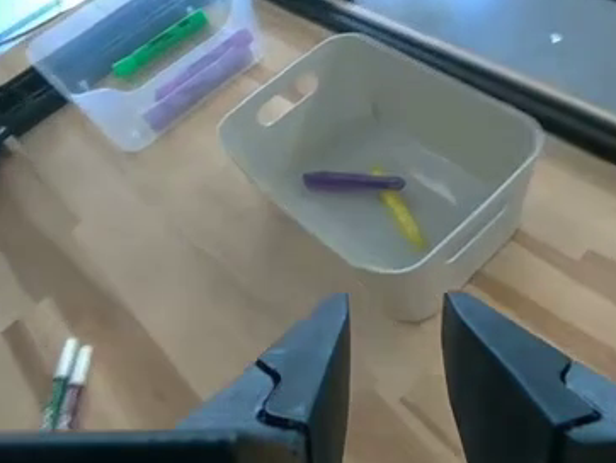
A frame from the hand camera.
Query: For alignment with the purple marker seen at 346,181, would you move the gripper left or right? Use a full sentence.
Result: Horizontally, the purple marker seen at 346,181 is offset from the gripper to the left.
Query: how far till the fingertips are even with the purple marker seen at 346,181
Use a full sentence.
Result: In the pointing direction, the distance still to close between the jaws and the purple marker seen at 346,181 is 317 mm.
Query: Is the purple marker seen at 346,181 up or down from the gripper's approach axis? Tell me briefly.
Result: Shift down.
